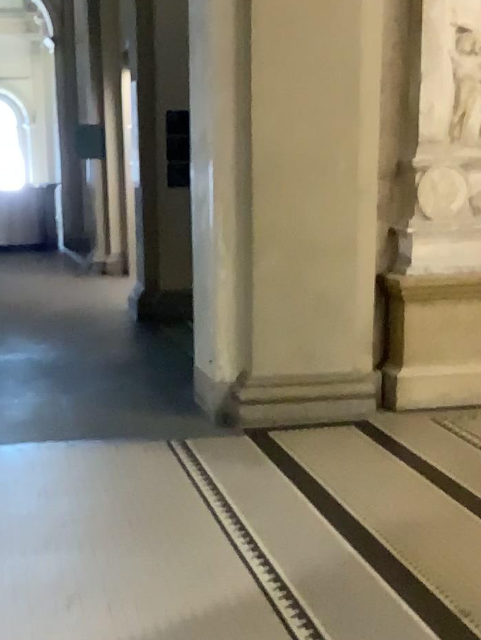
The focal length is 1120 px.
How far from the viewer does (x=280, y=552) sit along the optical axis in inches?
163

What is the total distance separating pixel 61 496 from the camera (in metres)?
4.80

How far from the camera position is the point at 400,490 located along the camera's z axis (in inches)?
192

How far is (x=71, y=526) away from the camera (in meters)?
4.42

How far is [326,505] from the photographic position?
468 cm
